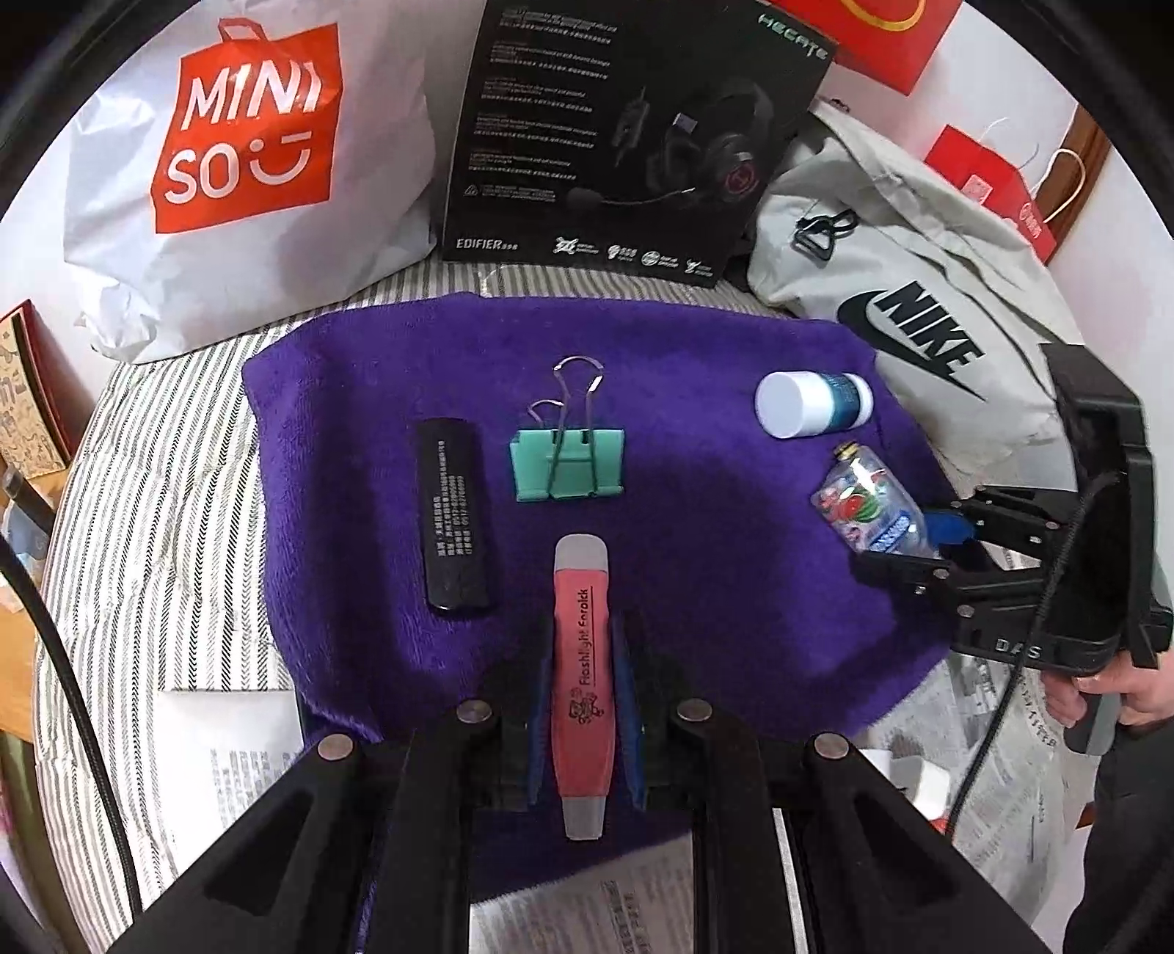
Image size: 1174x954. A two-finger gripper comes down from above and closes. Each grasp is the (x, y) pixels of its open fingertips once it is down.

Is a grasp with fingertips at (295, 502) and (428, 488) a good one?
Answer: No

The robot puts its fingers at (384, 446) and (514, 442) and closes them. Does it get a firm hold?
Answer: No

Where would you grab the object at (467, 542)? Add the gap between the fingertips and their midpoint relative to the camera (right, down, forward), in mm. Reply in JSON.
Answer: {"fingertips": [[381, 532], [525, 525]], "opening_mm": 52, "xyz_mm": [-45, 7, 155]}

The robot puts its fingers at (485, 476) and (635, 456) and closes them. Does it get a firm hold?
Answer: Yes

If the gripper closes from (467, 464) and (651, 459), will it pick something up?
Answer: Yes

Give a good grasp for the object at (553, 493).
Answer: [[489, 487], [633, 459]]

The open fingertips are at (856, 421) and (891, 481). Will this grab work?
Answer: No

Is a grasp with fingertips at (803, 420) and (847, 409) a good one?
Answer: No

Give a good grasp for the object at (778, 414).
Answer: [[786, 367], [849, 467]]

